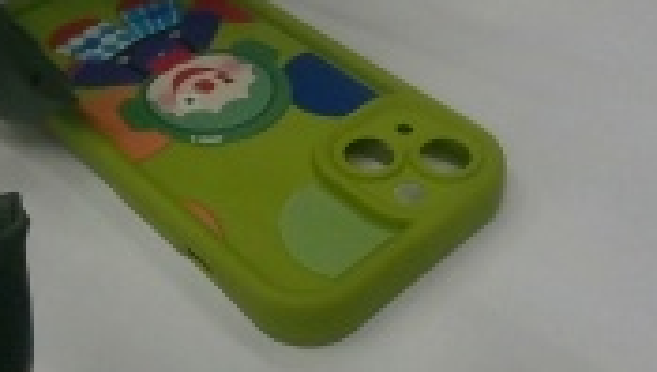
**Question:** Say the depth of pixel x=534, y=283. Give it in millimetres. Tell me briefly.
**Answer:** Pixel x=534, y=283 appears at a camera distance of 187 millimetres.

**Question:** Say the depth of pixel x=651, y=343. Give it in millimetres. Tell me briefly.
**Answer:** Pixel x=651, y=343 appears at a camera distance of 176 millimetres.

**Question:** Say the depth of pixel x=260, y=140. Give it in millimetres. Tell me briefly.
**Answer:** Pixel x=260, y=140 appears at a camera distance of 204 millimetres.

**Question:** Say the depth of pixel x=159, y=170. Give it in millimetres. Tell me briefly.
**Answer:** Pixel x=159, y=170 appears at a camera distance of 196 millimetres.

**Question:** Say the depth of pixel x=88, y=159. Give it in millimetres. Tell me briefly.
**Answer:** Pixel x=88, y=159 appears at a camera distance of 205 millimetres.

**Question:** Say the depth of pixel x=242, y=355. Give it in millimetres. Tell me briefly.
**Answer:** Pixel x=242, y=355 appears at a camera distance of 172 millimetres.

